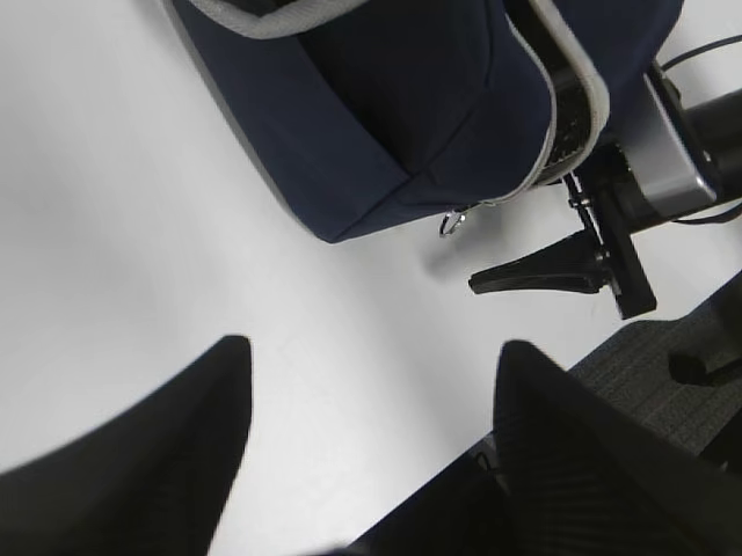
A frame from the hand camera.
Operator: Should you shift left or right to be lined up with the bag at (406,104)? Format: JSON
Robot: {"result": "right"}
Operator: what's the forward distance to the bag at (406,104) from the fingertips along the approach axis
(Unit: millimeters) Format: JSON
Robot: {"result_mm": 132}
